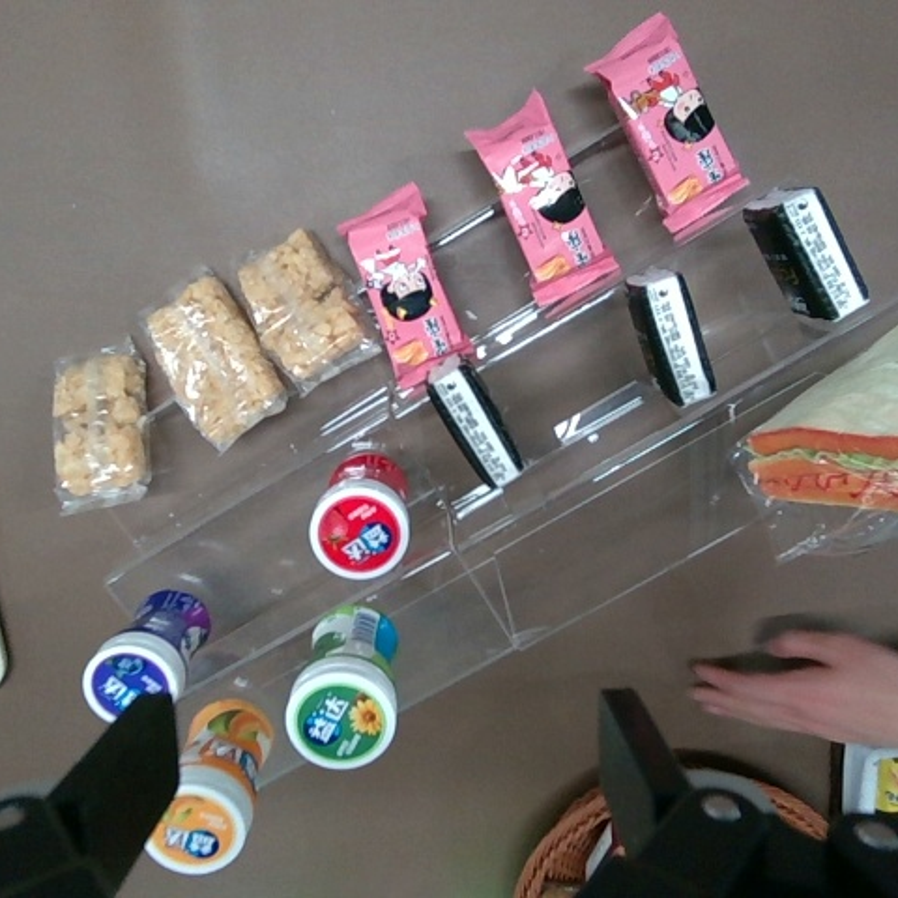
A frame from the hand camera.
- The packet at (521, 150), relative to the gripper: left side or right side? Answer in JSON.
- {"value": "right"}
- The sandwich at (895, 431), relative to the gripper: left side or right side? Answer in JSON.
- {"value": "right"}
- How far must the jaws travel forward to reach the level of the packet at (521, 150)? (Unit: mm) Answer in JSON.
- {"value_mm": 327}
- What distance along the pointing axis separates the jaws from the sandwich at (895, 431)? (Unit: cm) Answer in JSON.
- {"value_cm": 17.2}
